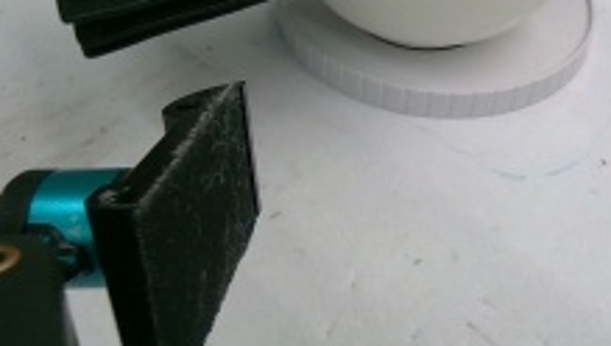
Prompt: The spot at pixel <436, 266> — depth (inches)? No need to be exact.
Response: 9 inches.

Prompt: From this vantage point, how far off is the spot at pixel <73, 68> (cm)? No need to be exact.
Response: 30 centimetres.

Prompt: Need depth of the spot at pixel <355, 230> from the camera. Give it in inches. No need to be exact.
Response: 9 inches.

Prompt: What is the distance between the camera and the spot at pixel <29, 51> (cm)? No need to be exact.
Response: 31 centimetres.

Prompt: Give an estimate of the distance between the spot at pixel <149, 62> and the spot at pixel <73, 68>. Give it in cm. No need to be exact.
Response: 3 centimetres.

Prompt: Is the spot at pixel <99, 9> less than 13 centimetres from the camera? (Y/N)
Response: N.

